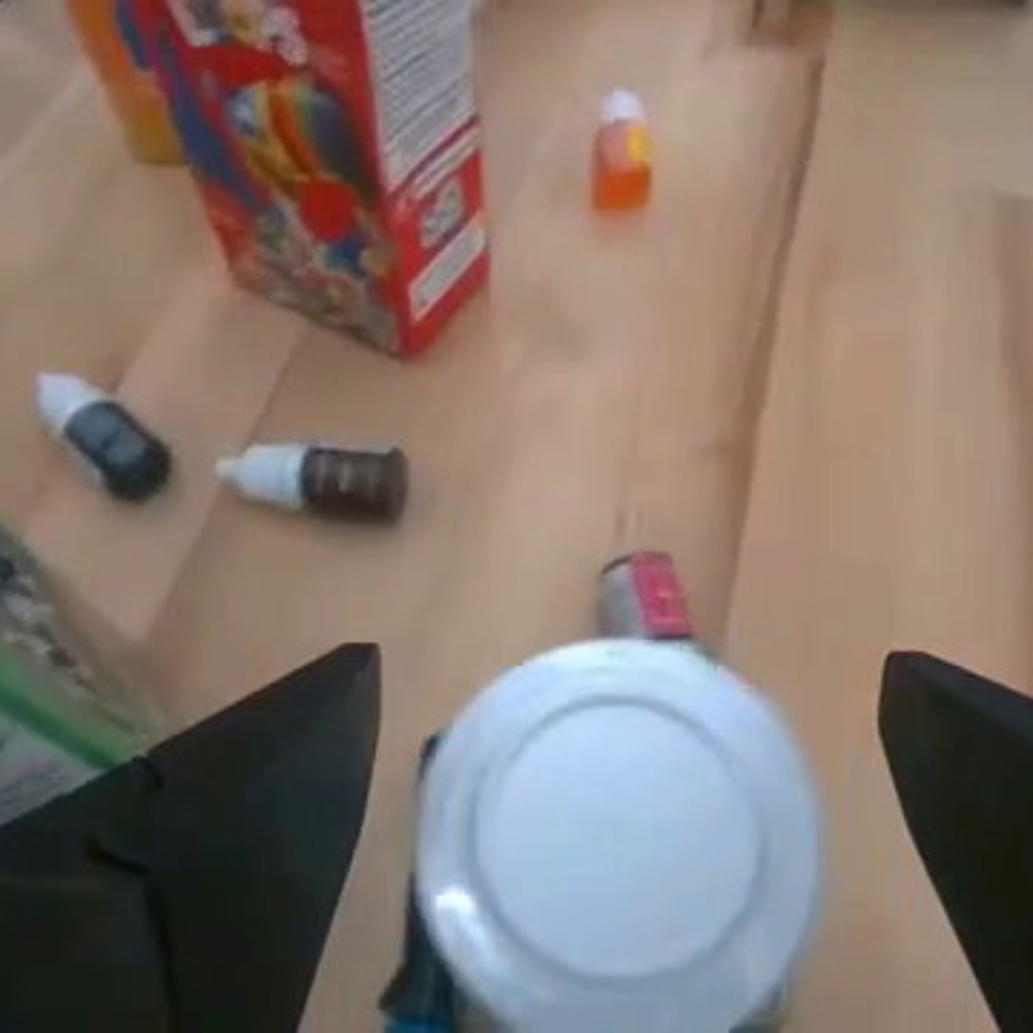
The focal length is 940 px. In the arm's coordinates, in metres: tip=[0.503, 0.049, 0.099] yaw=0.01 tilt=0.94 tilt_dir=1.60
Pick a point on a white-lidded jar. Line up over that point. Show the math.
White-lidded jar: pixel (615, 833)
Spot straight below the gripper: (651, 683)
Gap right in the image ≈ -0.004 m
Gap up in the image ≈ -0.017 m
Image right, in the arm's axes = (cos(yaw), sin(yaw)) = (cos(0.01), sin(0.01)) = (1.000, 0.010)
Image up, in the arm's axes = (-sin(yaw), cos(yaw)) = (-0.010, 1.000)
Move = gap right * image right + gap up * image up = -0.004 * (1.000, 0.010) + (-0.017) * (-0.010, 1.000) = (-0.004, -0.017) m
Target = tip + move = (0.503, 0.049) + (-0.004, -0.017) = (0.499, 0.032) m
Length of the move = sqrt((-0.004)^2 + (-0.017)^2) = 0.017 m
Lined up already (within 0.02 m)? 0.017 < 0.02, so yes
